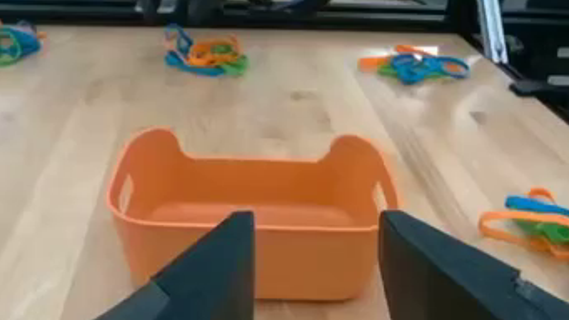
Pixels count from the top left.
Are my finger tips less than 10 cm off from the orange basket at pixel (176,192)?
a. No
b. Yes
a
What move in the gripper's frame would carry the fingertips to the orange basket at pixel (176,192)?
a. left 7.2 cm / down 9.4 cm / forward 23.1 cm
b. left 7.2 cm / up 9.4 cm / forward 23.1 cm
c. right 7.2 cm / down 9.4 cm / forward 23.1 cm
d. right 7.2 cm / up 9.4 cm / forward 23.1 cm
a
